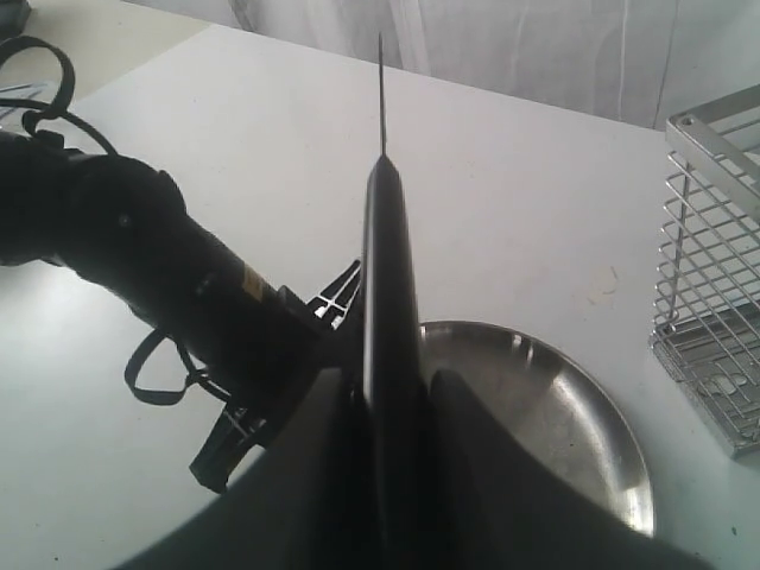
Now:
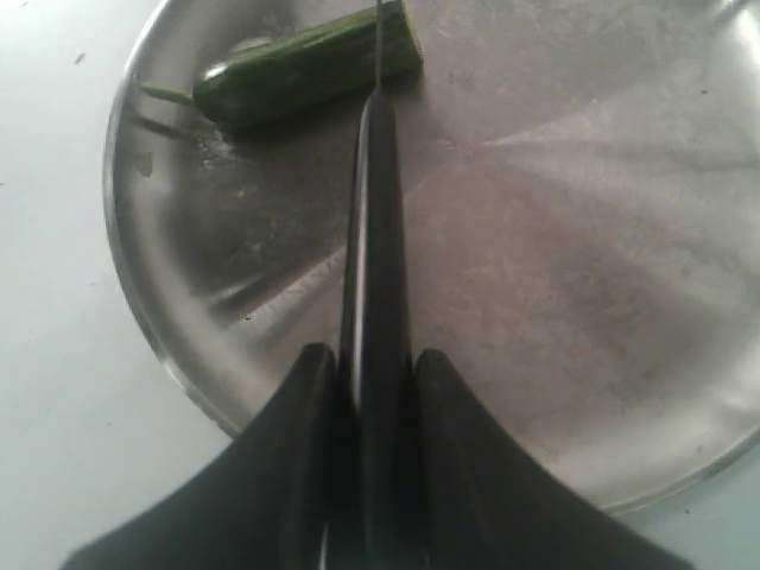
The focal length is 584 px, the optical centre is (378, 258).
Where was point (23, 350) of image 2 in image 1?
out of view
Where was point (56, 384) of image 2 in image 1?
out of view
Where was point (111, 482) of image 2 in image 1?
out of view
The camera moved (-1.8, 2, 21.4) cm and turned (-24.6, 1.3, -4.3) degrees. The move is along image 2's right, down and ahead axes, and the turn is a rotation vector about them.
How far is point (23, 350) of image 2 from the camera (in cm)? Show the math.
Same point in image 1: out of view, so can't triangulate
Depth ~ 21.3 cm
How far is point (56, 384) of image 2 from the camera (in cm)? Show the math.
Same point in image 1: out of view, so can't triangulate
Depth ~ 20.8 cm
